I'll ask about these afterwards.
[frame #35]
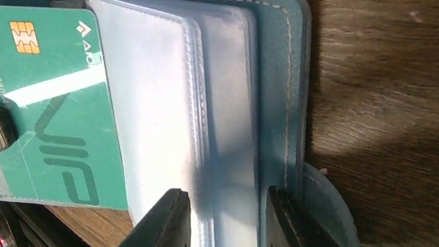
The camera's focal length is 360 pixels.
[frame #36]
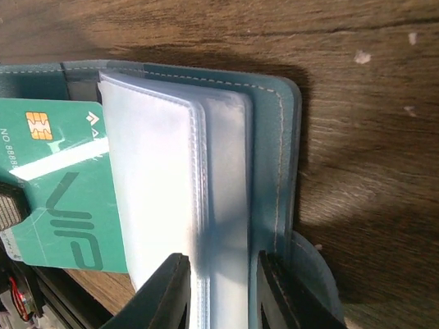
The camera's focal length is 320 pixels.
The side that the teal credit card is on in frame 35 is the left.
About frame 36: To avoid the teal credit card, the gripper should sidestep right.
